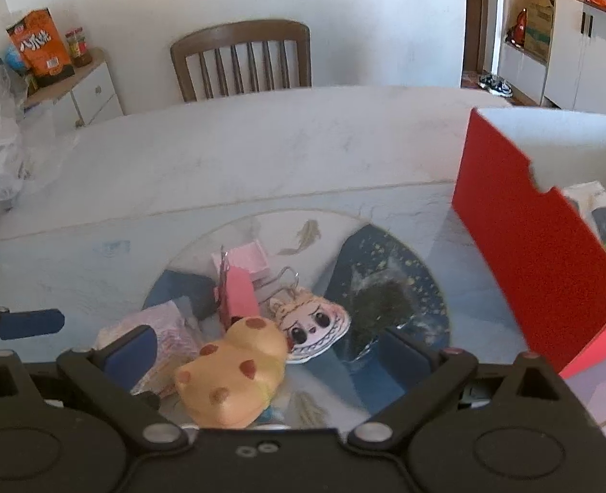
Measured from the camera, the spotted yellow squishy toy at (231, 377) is 6.6 in away.
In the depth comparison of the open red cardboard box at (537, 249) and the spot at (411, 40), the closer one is the open red cardboard box at (537, 249).
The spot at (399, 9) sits 39.5 in from the camera.
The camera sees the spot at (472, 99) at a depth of 21.1 in.
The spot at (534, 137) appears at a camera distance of 11.6 in.
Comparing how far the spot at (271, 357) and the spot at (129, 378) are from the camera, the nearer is the spot at (129, 378).
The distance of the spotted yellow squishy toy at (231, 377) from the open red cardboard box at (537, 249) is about 8.6 in.
